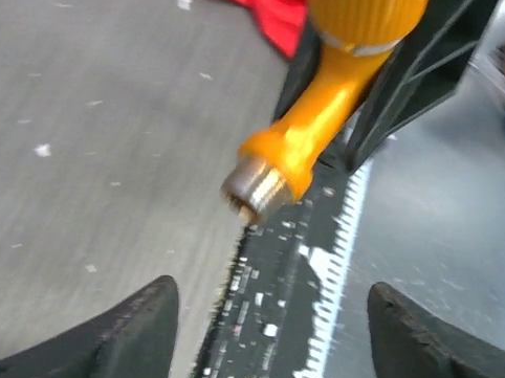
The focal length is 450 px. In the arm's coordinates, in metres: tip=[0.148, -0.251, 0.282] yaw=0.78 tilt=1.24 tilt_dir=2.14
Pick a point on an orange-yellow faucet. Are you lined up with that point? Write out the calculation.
Orange-yellow faucet: at (365, 13)
Going straight down, the gripper lands at: (104, 341)
Offset right in the image ≈ 0.005 m
Offset up in the image ≈ 0.077 m
Image right, in the arm's axes = (cos(yaw), sin(yaw)) = (cos(0.78), sin(0.78)) = (0.711, 0.703)
Image up, in the arm's axes = (-sin(yaw), cos(yaw)) = (-0.703, 0.711)
Move = offset right × image right + offset up × image up = 0.005 × (0.711, 0.703) + 0.077 × (-0.703, 0.711) = (-0.051, 0.058) m
Goal = tip + move = (0.148, -0.251) + (-0.051, 0.058) = (0.097, -0.193) m
Length of the move = √((-0.051)² + 0.058²) = 0.077 m
Lined up (within 0.02 m)? 0.077 ≥ 0.02, so no
